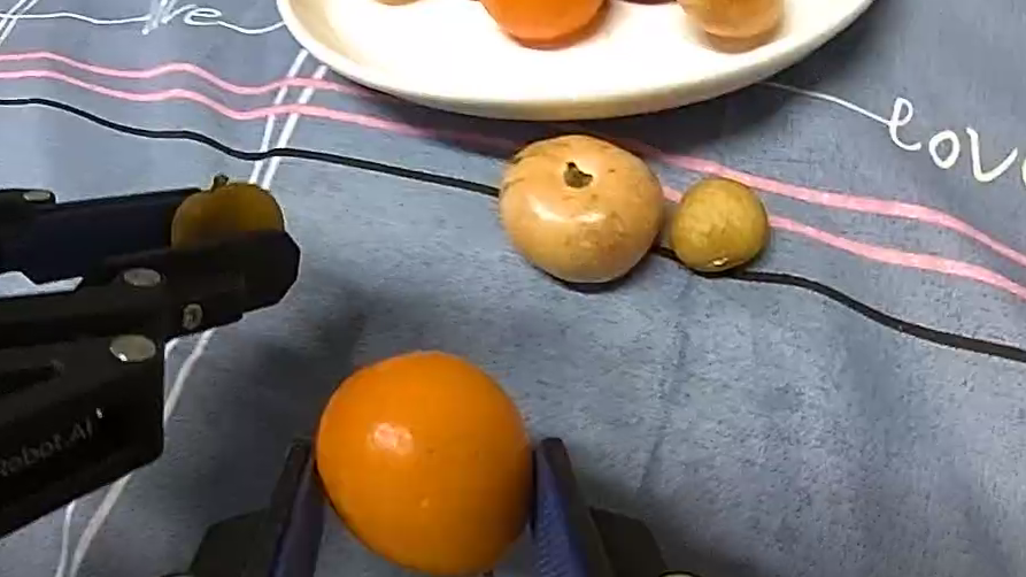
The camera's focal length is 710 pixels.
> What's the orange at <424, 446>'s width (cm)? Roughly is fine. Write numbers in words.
three centimetres
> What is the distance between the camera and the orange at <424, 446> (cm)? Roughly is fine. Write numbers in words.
ten centimetres
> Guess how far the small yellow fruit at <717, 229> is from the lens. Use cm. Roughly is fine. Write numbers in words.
seventeen centimetres
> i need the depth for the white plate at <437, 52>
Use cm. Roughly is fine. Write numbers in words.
twenty-six centimetres
